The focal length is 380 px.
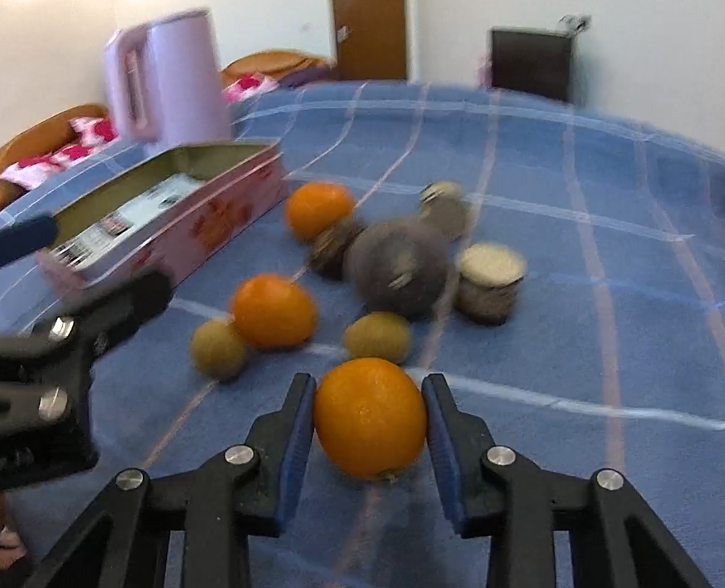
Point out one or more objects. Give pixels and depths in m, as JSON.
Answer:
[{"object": "orange", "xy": [369, 425], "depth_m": 0.094}, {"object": "desk", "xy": [635, 355], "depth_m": 0.147}]

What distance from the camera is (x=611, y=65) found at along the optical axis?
3.375 feet

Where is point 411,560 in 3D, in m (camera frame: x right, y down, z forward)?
(0.015, 0.085, 0.096)

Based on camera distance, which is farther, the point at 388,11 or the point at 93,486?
the point at 388,11

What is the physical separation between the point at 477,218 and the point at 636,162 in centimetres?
23.3

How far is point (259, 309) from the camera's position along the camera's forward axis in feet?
0.519

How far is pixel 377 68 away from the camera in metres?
3.733

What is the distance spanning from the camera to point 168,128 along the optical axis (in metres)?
0.416

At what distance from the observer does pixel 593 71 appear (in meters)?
1.150

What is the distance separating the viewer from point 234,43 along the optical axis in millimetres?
3274

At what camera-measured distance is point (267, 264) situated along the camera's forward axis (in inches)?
9.01

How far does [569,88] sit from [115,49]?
157.2 centimetres

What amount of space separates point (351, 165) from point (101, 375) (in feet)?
0.949

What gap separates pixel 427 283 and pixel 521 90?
1.882 m

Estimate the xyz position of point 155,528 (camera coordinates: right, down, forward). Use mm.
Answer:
(-41, 47, 55)

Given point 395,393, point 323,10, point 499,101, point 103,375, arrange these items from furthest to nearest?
1. point 323,10
2. point 499,101
3. point 103,375
4. point 395,393

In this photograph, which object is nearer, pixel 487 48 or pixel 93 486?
pixel 93 486

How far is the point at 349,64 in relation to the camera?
365.3cm
